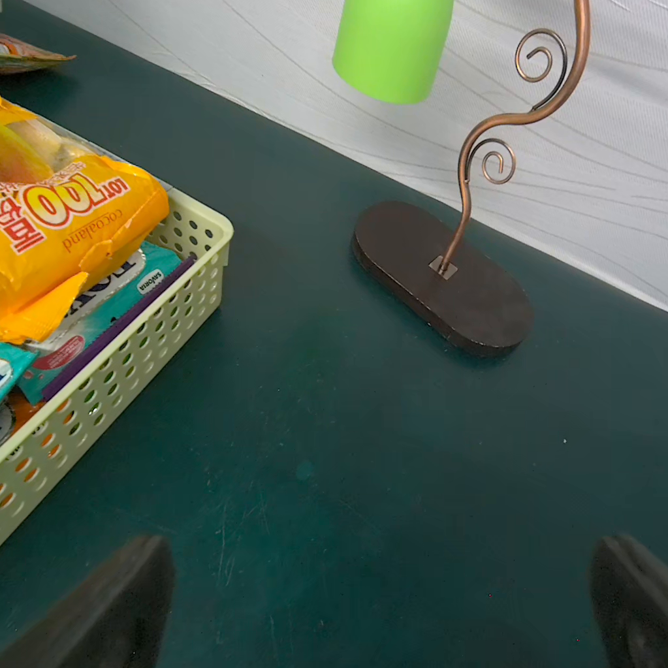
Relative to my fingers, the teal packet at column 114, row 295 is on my left.
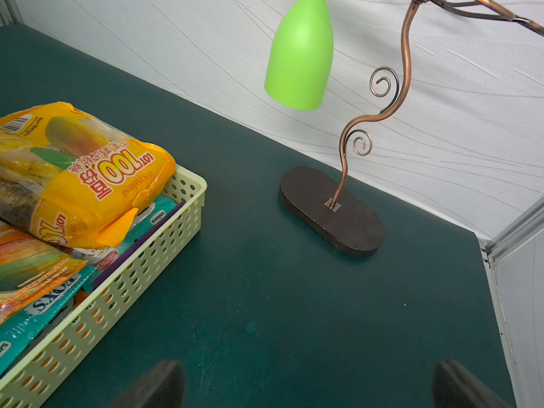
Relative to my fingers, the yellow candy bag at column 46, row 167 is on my left.
